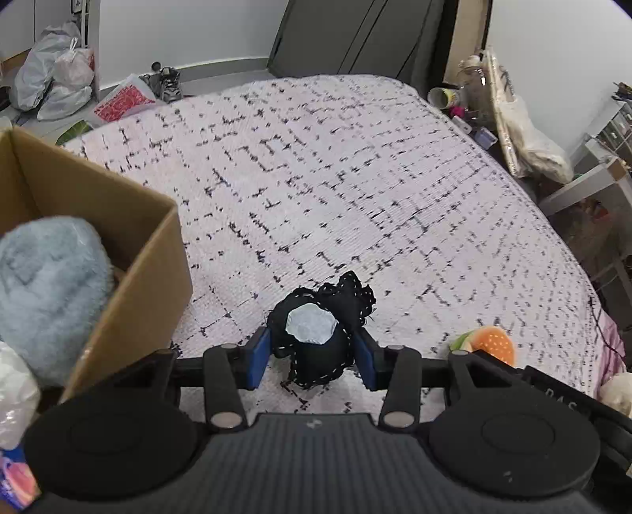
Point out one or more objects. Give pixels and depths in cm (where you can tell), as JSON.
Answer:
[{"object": "open cardboard box", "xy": [150, 253], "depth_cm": 9.6}, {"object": "fluffy pale blue plush", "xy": [47, 277]}, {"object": "patterned bed cover", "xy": [316, 178], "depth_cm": 28.0}, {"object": "cloth bag", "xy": [525, 135], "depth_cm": 55.6}, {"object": "black plush toy", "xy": [316, 348], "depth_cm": 13.6}]

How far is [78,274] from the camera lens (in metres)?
0.103

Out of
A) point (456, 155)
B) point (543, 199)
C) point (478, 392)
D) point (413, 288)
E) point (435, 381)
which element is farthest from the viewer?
point (543, 199)

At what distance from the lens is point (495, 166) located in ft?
1.546

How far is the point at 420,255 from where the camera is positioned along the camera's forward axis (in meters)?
0.266

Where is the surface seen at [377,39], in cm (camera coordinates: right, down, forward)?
(26.2, -91.2, 91.9)

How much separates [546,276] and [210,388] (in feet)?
1.542

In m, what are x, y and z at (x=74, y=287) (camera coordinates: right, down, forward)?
(-0.108, 0.010, 0.100)

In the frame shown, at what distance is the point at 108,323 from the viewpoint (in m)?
0.078

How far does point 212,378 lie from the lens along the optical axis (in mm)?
78

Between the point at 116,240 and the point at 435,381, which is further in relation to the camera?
the point at 116,240

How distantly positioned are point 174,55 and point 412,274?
132.5cm

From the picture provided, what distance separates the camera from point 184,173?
0.238 meters

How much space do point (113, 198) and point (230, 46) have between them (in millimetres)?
1434

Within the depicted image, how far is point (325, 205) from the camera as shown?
0.865 feet

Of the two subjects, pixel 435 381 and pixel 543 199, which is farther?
pixel 543 199

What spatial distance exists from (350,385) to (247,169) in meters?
0.206

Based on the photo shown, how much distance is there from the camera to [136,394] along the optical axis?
0.061 m
